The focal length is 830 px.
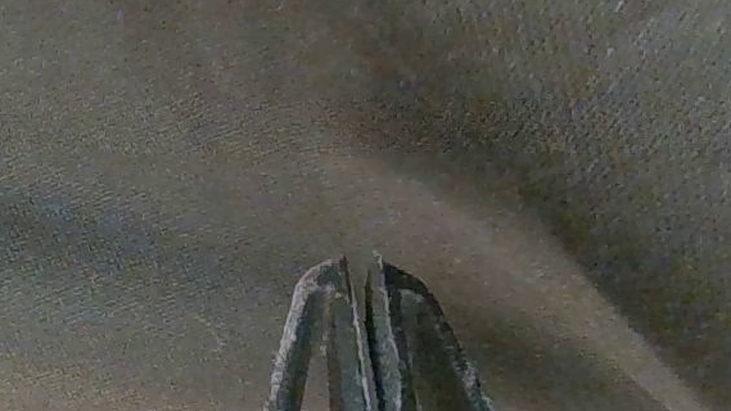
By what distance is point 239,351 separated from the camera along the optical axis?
173 millimetres

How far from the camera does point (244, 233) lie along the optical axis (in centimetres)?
16.5

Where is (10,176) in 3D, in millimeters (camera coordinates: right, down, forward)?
(-71, -6, 161)

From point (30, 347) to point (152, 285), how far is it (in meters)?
0.031

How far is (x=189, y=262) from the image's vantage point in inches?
6.60

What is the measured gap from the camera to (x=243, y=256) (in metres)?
0.167

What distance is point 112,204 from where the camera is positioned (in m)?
0.163

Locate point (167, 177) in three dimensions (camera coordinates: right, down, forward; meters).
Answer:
(-0.039, -0.005, 0.160)

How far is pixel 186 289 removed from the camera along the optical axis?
169mm

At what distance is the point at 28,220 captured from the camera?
16.5 cm

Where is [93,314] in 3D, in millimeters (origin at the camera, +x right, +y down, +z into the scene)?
(-58, 23, 170)

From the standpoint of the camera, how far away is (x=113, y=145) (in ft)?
0.517

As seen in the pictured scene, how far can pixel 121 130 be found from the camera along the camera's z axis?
0.511 feet
